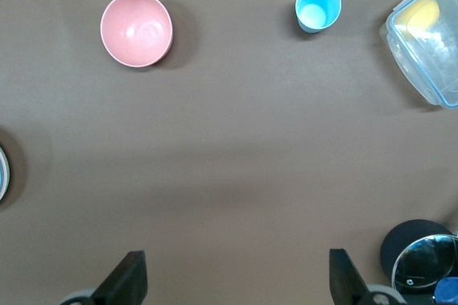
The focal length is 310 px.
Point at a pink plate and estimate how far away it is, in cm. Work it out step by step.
Pixel: (137, 30)
Edge pixels: (101, 29), (172, 29)
Apparent size = 172 − 101 = 71 px
True size ≈ 13.3 cm
Distance from the camera = focal length × true size / apparent size = 310 × 13.3 / 71 = 58.1 cm
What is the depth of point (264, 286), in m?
0.678
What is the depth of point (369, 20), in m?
0.595
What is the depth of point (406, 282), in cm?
61.1
